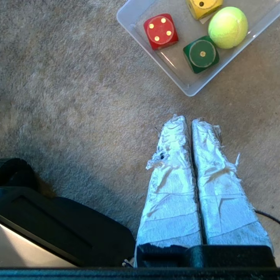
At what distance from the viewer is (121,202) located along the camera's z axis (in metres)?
0.554

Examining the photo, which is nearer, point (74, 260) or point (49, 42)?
point (74, 260)

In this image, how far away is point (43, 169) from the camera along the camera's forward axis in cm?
55.9

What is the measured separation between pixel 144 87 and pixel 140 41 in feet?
0.279

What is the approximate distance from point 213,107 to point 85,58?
0.265 meters

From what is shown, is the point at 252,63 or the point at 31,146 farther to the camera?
the point at 31,146

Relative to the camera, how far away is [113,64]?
0.488 metres

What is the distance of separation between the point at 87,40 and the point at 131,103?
0.466ft

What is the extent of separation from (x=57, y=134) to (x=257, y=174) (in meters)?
0.425

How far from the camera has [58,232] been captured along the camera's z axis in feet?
1.134

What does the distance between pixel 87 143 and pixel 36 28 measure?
23.7cm

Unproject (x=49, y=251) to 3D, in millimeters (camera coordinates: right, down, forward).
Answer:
(-109, 135, 314)

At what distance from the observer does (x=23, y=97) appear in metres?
0.528

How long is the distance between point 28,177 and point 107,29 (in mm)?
334

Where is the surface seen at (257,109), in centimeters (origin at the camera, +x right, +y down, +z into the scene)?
(23.0, -6.0, 47.1)

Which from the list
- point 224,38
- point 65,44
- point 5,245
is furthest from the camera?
point 65,44

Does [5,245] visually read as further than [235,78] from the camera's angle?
No

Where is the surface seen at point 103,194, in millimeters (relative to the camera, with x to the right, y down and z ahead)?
(-78, 119, 555)

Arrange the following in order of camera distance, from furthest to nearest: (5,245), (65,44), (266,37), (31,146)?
(31,146) → (65,44) → (266,37) → (5,245)

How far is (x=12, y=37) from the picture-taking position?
503 mm

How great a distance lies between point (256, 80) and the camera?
45.9 cm

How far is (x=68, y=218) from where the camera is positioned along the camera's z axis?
15.02 inches

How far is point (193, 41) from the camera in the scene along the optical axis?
0.454 meters
